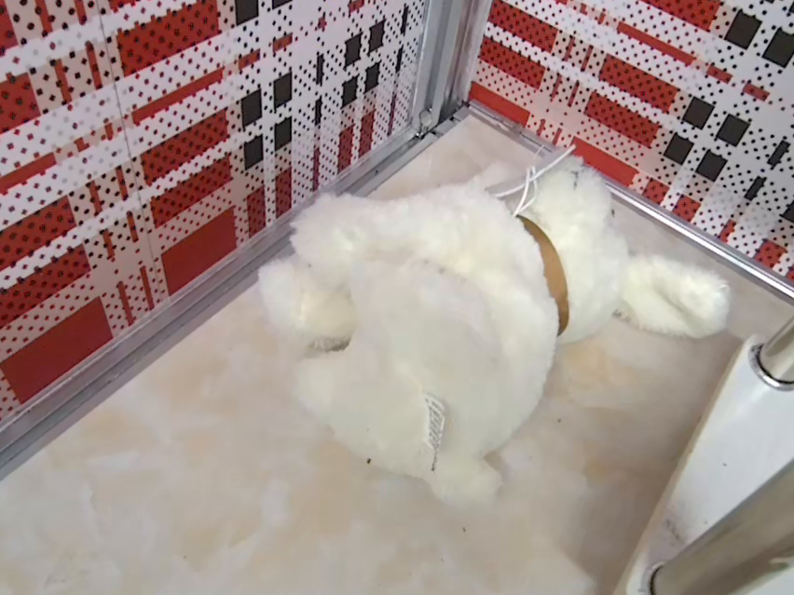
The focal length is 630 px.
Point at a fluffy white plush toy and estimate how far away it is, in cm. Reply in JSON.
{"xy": [431, 290], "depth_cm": 28.6}
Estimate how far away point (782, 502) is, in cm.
20.7
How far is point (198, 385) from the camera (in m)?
0.370
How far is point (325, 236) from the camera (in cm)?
30.1
